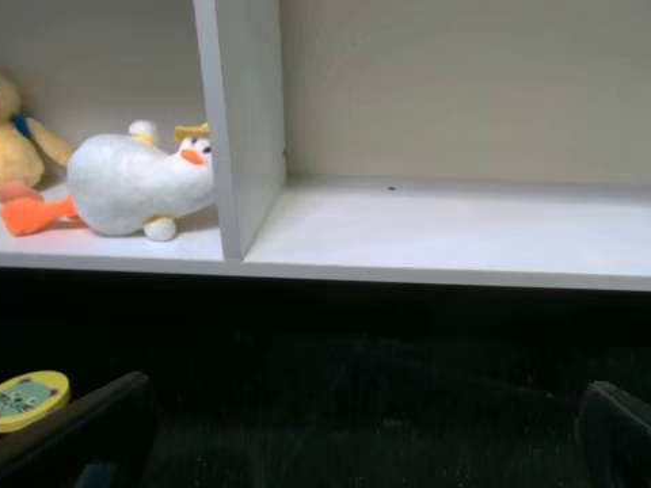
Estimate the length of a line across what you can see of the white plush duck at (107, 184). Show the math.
True span: about 7.4 cm
Endpoints: (106, 233), (110, 134)
Span in the image = sqrt((110 - 106)^2 + (233 - 134)^2) = 99 px
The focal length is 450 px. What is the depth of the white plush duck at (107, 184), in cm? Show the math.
Depth = focal length * true span / span in the image = 450 * 7.4 / 99 = 33.6 cm
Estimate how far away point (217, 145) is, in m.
0.282
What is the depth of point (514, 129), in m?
0.458
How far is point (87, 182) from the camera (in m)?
0.319
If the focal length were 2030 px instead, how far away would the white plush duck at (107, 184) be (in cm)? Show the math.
Depth = focal length * true span / span in the image = 2030 * 7.4 / 99 = 151.7 cm
